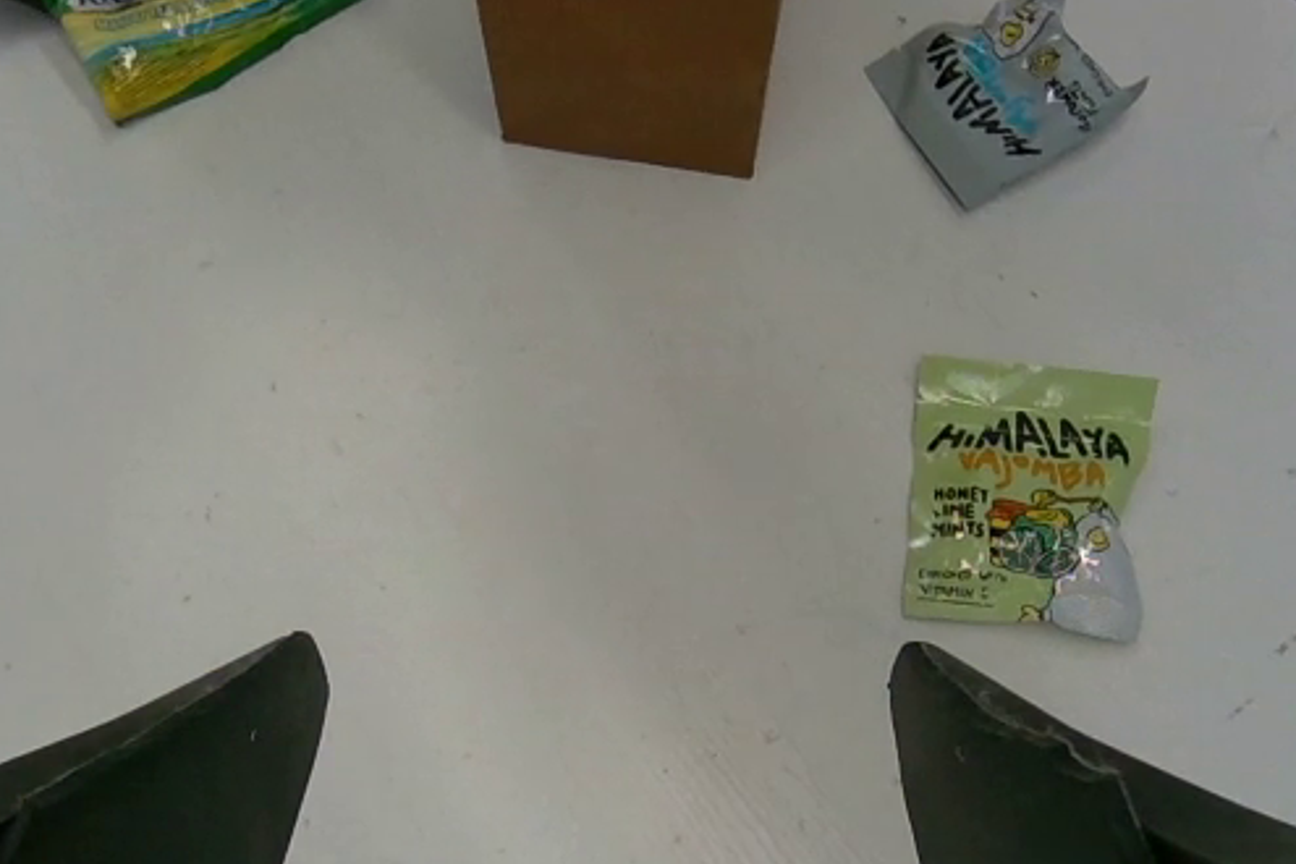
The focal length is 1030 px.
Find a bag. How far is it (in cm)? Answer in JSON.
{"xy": [996, 98], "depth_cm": 44.3}
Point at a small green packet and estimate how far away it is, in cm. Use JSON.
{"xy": [1030, 451], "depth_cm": 39.3}
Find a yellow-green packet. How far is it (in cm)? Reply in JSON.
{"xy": [163, 24], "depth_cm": 43.5}
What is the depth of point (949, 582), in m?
0.379
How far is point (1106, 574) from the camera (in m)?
0.373
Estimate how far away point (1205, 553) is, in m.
0.388
